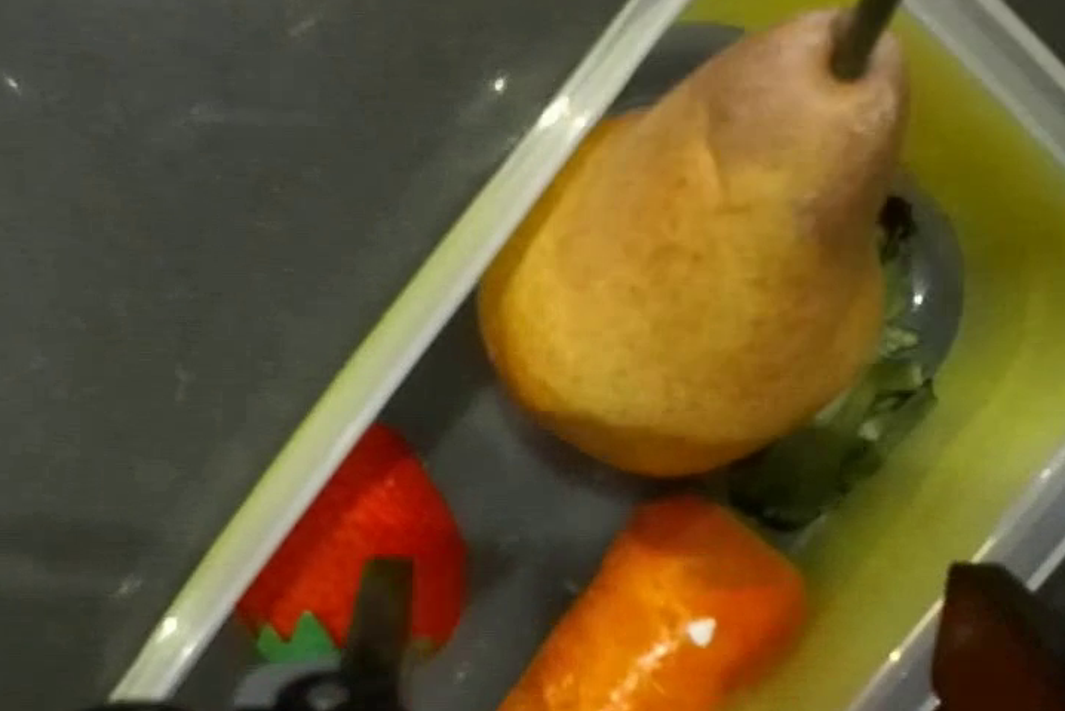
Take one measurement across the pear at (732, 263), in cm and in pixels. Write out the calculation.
True size ≈ 5.8 cm
Opposite edges: (639, 110), (821, 408)
Size in pixels = √((821 - 639)² + (408 - 110)²) = 349 px
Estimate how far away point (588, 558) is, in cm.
24.6
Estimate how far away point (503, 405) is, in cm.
23.3
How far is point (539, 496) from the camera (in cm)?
23.9
